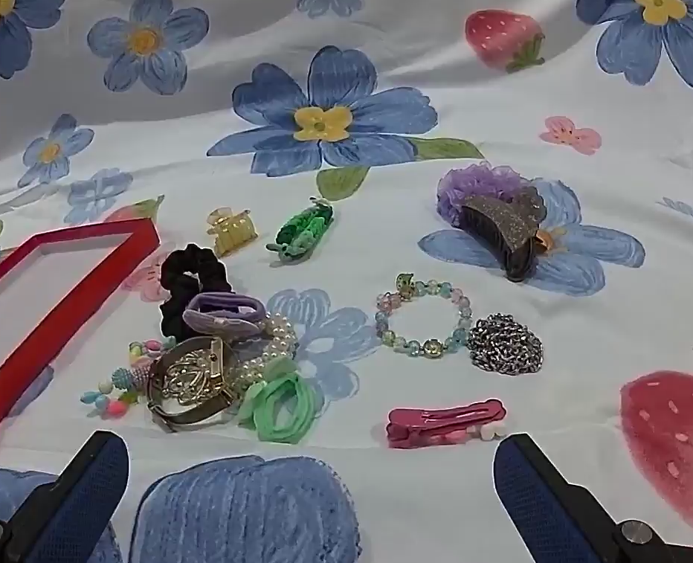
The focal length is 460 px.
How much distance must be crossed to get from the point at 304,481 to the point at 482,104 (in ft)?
1.707

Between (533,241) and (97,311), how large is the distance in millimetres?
348

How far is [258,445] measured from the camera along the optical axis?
0.212 metres

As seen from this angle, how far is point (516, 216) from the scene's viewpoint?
0.314 meters

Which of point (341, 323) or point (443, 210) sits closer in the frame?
point (341, 323)

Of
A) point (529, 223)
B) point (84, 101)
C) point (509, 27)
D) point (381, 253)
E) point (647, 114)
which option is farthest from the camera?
point (84, 101)

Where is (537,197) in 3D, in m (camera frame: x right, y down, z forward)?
(0.141, -0.063, 0.314)

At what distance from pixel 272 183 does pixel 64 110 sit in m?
0.422

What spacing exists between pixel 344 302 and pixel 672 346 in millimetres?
220

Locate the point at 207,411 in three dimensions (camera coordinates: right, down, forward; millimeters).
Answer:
(-74, 70, 231)

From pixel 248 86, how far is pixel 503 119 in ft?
1.123

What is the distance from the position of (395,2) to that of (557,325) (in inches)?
19.98

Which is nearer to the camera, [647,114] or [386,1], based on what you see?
[647,114]

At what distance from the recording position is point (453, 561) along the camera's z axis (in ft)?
0.495

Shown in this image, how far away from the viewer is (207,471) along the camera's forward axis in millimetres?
183

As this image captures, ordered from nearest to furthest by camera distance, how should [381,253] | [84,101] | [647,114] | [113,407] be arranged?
1. [113,407]
2. [381,253]
3. [647,114]
4. [84,101]

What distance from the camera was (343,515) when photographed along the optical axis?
0.550 ft

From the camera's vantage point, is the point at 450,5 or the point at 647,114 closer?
the point at 647,114

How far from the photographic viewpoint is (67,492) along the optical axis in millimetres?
74

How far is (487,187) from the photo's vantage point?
361 millimetres

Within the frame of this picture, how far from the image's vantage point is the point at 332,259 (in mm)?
347

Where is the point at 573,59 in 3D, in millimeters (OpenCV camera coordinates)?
(316, -304, 520)

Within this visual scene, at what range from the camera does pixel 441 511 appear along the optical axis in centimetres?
16.9
